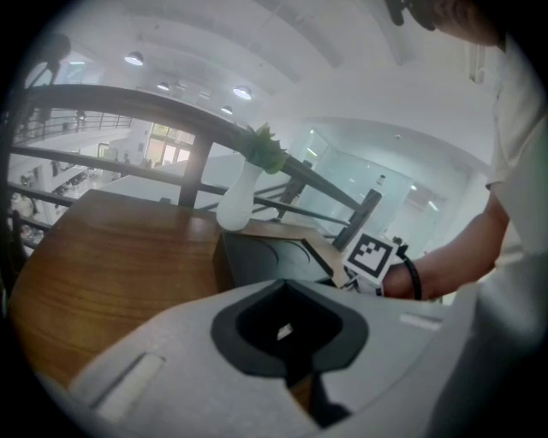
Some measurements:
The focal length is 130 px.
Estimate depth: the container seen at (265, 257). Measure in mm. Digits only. 257
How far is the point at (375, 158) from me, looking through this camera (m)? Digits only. 2.912
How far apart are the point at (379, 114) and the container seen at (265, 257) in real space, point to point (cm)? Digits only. 232.1
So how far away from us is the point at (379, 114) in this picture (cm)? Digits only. 125.6
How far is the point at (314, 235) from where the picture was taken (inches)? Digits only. 28.1
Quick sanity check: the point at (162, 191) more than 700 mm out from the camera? Yep.
